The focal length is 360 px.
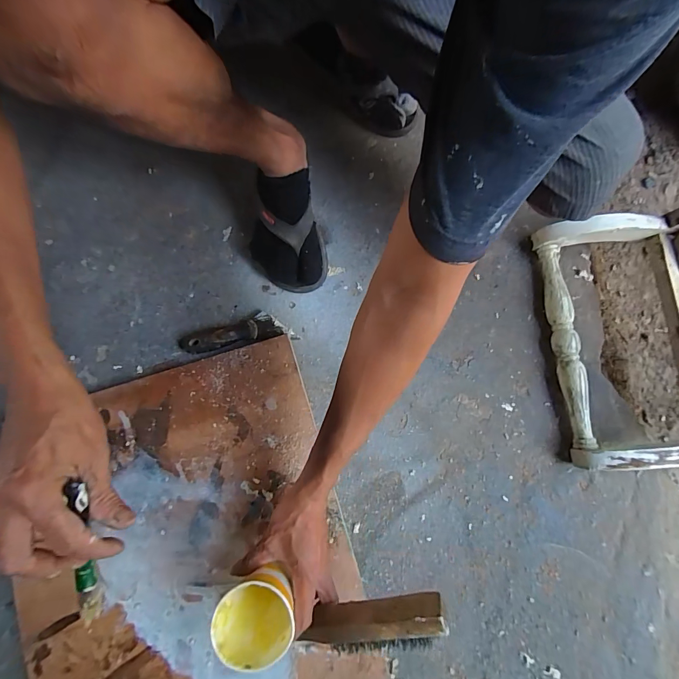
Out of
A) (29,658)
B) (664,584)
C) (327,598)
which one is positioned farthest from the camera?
(664,584)

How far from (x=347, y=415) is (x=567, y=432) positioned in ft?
1.304

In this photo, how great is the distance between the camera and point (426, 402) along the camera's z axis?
1.814 ft

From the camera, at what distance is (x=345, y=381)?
0.353m

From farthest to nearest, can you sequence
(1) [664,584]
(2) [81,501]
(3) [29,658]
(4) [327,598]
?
(1) [664,584] → (3) [29,658] → (4) [327,598] → (2) [81,501]

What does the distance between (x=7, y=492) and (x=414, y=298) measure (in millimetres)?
316

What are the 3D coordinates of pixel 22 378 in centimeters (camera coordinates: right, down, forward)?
(-23.7, 2.9, 27.3)

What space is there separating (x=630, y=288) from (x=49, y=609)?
3.422 feet

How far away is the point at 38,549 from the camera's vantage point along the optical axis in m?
0.266

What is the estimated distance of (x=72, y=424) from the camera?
0.273m

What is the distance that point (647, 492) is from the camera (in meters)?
0.554

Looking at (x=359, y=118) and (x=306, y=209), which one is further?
(x=359, y=118)

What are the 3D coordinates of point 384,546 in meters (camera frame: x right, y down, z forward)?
(0.063, 0.291, 0.513)

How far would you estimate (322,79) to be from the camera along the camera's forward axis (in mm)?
611

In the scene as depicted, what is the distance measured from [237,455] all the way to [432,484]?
28.4 cm

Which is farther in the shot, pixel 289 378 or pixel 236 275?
pixel 236 275

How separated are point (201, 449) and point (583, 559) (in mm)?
564

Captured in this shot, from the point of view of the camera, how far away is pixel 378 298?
12.27 inches

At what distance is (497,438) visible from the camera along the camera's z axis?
1.802 ft

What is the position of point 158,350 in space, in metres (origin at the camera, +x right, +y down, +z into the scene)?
(-0.278, 0.017, 0.561)

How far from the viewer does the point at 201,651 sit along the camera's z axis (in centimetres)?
46.9

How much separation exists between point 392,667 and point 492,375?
42.1 centimetres
